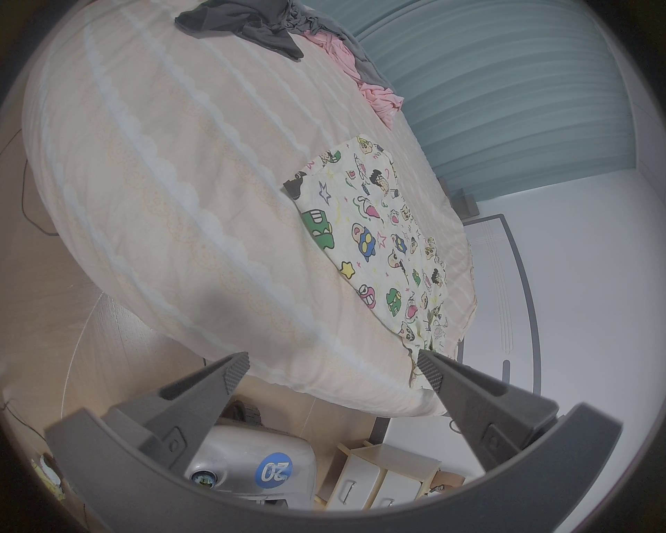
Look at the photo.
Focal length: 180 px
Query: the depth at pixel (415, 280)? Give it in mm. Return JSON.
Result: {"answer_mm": 403}
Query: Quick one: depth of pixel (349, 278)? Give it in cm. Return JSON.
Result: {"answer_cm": 21.3}
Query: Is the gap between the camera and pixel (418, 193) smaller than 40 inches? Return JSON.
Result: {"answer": true}
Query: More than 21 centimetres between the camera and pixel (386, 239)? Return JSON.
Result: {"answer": true}
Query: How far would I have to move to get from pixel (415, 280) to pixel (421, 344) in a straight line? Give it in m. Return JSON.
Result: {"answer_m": 0.149}
